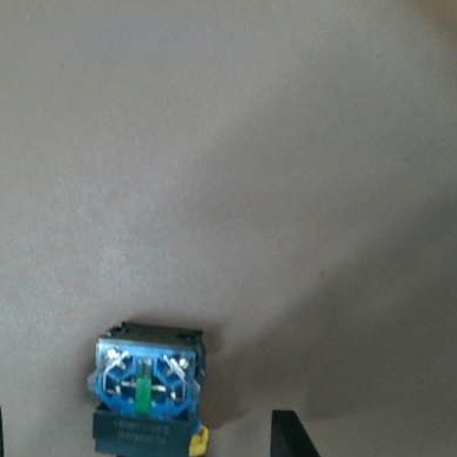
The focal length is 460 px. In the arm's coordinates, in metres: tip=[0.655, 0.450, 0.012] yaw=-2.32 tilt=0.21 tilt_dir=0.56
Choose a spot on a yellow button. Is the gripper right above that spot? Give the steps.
Yellow button: at (147, 393)
Where the gripper would land: (140, 418)
Error right in the picture ≈ 0.007 m
Error up in the picture ≈ 0.016 m
Picture right, in the arm's axes = (cos(yaw), sin(yaw)) = (cos(-2.32), sin(-2.32)) = (-0.681, -0.732)
Picture up, in the arm's axes = (-sin(yaw), cos(yaw)) = (0.732, -0.681)
Move = error right × picture right + error up × picture up = 0.007 × (-0.681, -0.732) + 0.016 × (0.732, -0.681) = (0.007, -0.016) m
Goal = tip + move = (0.655, 0.450) + (0.007, -0.016) = (0.662, 0.434) m
Distance to move = √(0.007² + (-0.016)²) = 0.017 m
Lined up (within 0.02 m)? 0.017 < 0.02, so yes
